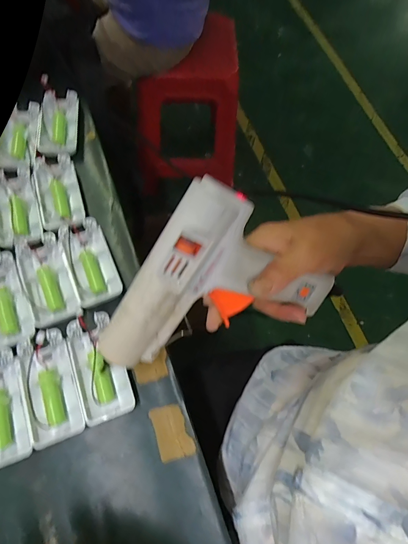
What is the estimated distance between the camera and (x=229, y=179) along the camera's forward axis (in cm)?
111.3

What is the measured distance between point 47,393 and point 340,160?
1.327m

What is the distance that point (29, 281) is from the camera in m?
0.332

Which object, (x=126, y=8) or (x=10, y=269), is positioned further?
(x=126, y=8)

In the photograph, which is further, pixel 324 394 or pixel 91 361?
pixel 91 361

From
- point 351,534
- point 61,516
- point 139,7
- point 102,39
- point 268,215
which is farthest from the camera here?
point 268,215

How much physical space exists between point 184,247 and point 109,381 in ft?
0.518

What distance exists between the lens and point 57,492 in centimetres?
27.9

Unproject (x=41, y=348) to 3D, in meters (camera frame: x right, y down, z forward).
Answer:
(-0.156, 0.073, 0.311)

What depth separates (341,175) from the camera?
129.4 cm

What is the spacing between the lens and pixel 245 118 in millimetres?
1239

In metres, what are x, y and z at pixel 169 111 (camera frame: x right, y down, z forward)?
(-0.118, -0.542, 1.096)

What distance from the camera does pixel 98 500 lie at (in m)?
0.281

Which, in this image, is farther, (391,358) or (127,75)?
(127,75)

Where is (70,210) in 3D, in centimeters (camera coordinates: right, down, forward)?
(-15.0, -7.0, 36.5)

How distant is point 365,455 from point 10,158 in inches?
17.31

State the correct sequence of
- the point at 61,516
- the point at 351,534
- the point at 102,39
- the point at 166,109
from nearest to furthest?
the point at 351,534 < the point at 61,516 < the point at 102,39 < the point at 166,109

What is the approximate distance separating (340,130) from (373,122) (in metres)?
0.125

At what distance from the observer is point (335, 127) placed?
4.622 feet

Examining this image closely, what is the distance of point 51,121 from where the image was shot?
15.59 inches

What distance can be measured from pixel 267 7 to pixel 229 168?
68.1 cm

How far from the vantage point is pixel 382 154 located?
4.375ft

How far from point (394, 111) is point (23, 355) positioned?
163.9 cm
